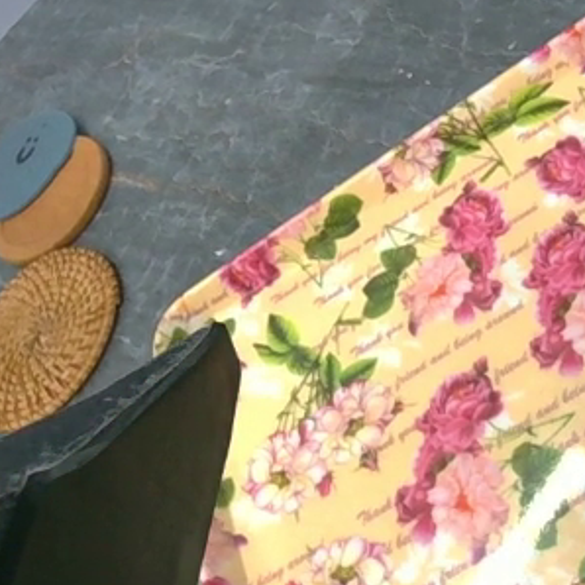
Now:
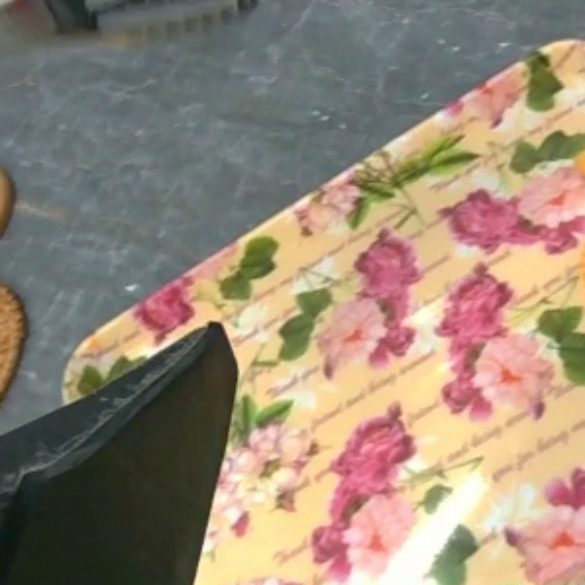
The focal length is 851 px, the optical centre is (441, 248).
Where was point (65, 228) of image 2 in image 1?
[158, 197]
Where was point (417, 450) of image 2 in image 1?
[504, 406]
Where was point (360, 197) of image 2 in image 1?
[445, 151]
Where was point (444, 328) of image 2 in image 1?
[532, 280]
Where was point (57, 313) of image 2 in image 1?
[151, 278]
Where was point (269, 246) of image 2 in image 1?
[353, 204]
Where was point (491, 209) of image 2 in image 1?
[582, 156]
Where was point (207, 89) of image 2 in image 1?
[293, 55]
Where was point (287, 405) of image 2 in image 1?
[371, 363]
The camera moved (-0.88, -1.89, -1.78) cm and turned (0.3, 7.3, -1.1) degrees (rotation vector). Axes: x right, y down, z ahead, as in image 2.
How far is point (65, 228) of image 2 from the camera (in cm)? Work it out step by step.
Same point in image 1: (158, 197)
Lens distortion: small
Corrected for the turn = (158, 197) rotated by (-0.3, -7.3, 1.1) degrees = (33, 192)
Disparity in y = 192 − 228 = -36 px
Pixels from centre = 192 − 248 = -56 px
Depth = (focal length × move down − pixels from centre × move ahead) ÷ disparity = (851 × (-1.89) − (-56) × (-1.78)) ÷ (-36) = (-1608.39 − 99.68) ÷ (-36) = -1708.07 ÷ (-36) = 47.4 cm
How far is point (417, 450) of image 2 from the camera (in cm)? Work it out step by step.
Same point in image 1: (504, 406)
Lens distortion: small
Corrected for the turn = (504, 406) rotated by (-0.3, -7.3, 1.1) degrees = (392, 411)
Disparity in y = 411 − 450 = -39 px
Pixels from centre = 411 − 248 = 163 px
Depth = (focal length × move down − pixels from centre × move ahead) ÷ disparity = (851 × (-1.89) − 163 × (-1.78)) ÷ (-39) = (-1608.39 − (-290.14)) ÷ (-39) = -1318.25 ÷ (-39) = 33.8 cm
